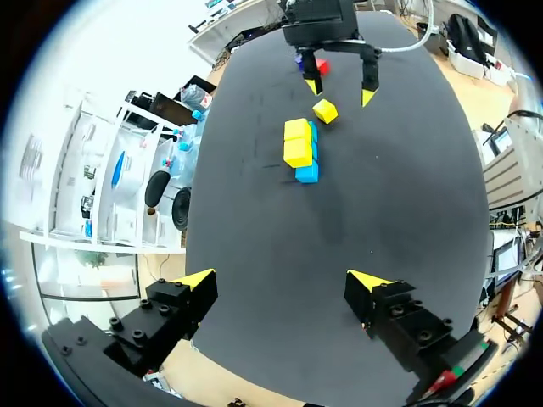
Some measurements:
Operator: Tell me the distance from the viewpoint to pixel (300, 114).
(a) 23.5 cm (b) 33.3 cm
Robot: b
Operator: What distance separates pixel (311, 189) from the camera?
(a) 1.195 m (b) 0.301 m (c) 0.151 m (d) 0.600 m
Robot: b
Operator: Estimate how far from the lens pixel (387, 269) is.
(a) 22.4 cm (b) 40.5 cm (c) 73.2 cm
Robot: a
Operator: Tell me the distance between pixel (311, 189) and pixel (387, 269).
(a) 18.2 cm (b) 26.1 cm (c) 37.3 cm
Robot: a
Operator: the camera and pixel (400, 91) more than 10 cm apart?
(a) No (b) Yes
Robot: b
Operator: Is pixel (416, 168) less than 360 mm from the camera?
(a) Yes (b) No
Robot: a
